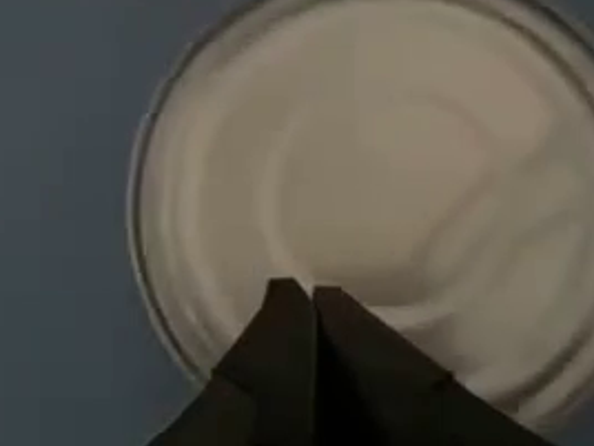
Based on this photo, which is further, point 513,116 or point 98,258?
point 98,258

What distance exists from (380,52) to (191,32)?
5.4 cm

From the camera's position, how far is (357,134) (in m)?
0.13

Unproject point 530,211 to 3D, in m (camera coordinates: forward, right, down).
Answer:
(0.127, 0.040, -0.002)

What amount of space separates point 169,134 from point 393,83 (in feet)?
0.14

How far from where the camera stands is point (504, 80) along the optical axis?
0.423ft

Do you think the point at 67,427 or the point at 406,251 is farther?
the point at 67,427

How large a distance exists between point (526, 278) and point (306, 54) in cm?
5.6

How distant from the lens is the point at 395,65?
131 millimetres

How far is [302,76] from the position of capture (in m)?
0.13

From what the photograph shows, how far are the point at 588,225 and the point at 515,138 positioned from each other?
2.0 cm

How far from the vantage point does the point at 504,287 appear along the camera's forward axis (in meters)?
0.13

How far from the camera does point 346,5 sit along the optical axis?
0.14 metres

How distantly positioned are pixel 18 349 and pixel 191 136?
0.07 meters

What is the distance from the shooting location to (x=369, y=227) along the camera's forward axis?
12.7cm

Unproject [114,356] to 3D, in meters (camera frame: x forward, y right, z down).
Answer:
(0.155, -0.040, 0.029)

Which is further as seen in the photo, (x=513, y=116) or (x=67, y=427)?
(x=67, y=427)

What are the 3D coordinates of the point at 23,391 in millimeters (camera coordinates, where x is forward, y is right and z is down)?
(155, -60, 37)

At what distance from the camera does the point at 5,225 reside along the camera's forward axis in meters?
0.16

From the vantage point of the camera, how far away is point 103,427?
153mm

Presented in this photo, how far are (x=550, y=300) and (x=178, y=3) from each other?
10.5 centimetres
